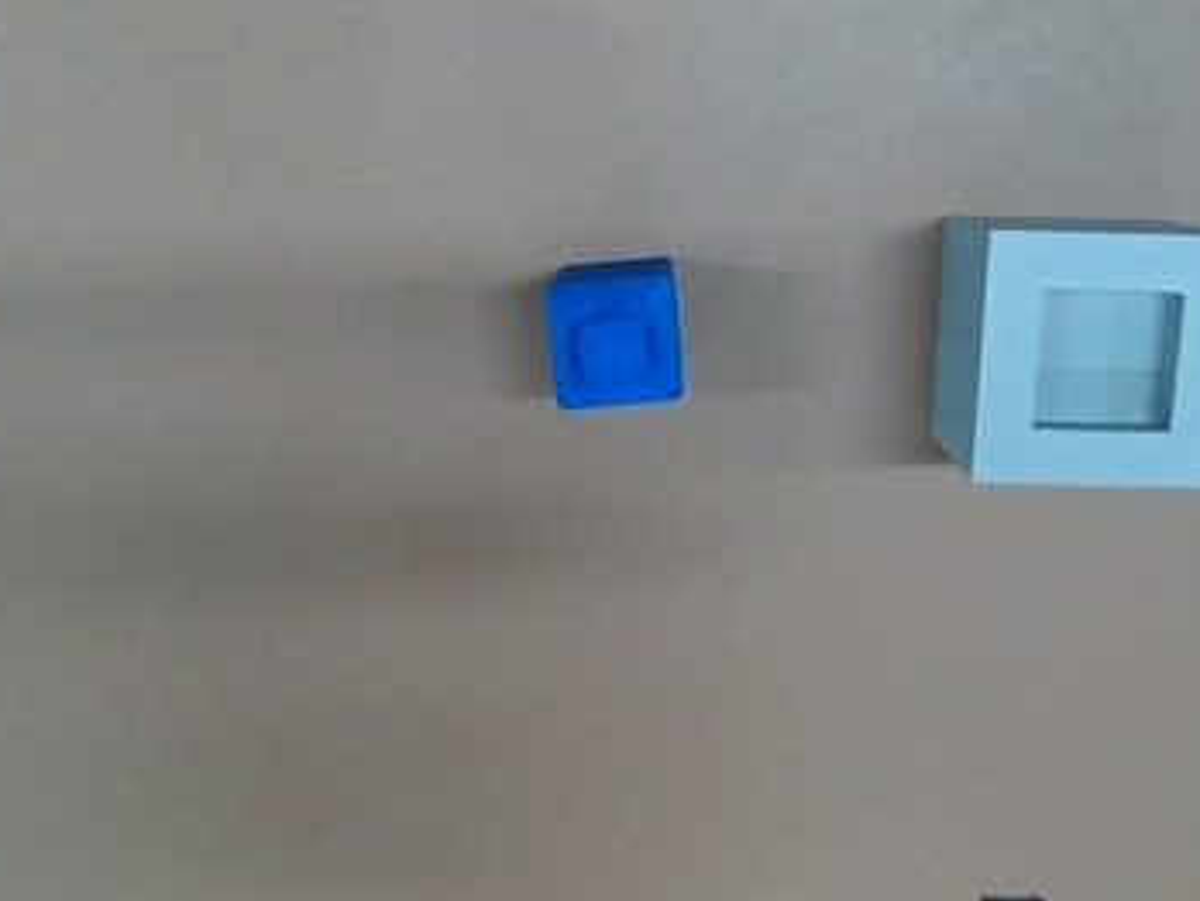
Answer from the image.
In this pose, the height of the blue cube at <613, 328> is 7.7cm.
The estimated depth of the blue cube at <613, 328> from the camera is 46.5cm.
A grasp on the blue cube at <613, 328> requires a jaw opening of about 4.6cm.
